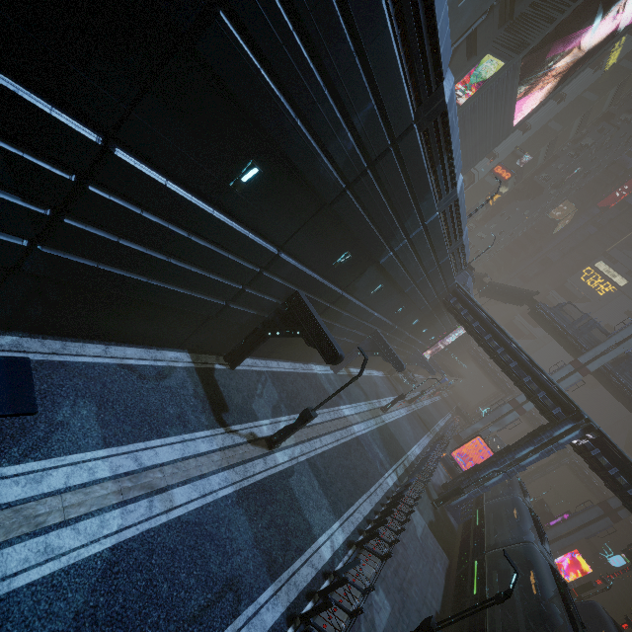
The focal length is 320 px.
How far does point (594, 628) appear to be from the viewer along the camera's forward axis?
19.8 metres

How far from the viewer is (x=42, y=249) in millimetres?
7008

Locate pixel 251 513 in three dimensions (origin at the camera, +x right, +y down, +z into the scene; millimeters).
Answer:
(-2138, 6512, 10445)

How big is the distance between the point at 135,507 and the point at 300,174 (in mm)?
9876

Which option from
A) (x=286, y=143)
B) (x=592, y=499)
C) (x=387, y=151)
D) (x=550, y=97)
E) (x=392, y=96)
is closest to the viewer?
(x=286, y=143)

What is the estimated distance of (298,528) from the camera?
456 inches

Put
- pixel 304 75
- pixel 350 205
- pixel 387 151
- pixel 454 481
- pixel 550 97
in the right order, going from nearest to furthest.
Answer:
pixel 304 75 → pixel 387 151 → pixel 350 205 → pixel 454 481 → pixel 550 97

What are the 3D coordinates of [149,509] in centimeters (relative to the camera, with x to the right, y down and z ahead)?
(-428, 496, 812)

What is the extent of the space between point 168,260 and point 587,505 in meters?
97.7

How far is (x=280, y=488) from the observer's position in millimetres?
12266

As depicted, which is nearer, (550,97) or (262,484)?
(262,484)

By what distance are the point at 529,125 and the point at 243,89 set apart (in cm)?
6250

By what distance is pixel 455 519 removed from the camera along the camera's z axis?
24.5 metres

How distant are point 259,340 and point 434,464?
20962mm

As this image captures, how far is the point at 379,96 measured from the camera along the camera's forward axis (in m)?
8.45

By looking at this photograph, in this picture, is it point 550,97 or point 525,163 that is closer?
point 550,97

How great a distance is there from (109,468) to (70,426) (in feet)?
4.75

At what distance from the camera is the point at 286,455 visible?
13875 mm

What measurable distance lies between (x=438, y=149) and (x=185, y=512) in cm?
1523

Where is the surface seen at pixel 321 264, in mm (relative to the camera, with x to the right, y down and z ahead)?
(235, -2243, 13672)

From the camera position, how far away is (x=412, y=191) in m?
12.7

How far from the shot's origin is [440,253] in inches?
757

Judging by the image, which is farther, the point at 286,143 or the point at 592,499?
the point at 592,499
